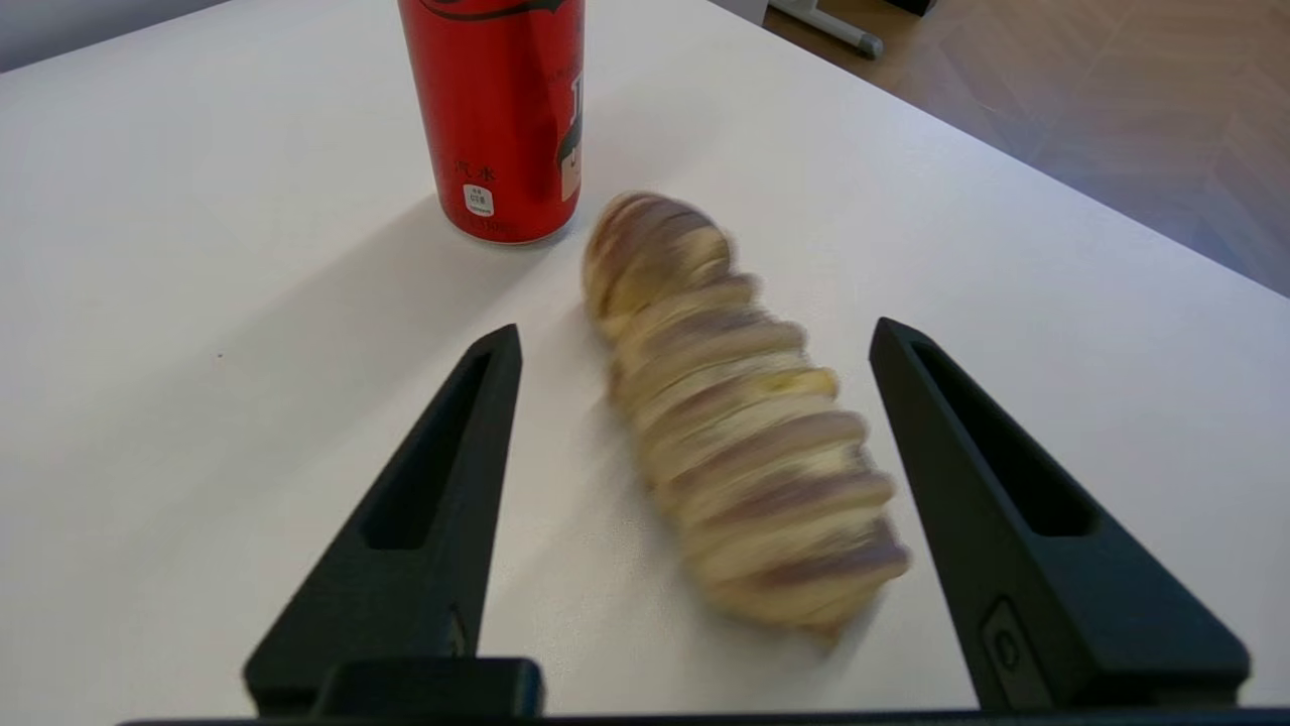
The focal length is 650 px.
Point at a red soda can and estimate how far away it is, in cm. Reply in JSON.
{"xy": [499, 117], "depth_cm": 20.6}
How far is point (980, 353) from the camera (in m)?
0.259
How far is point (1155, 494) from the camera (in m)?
0.231
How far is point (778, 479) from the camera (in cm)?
16.2
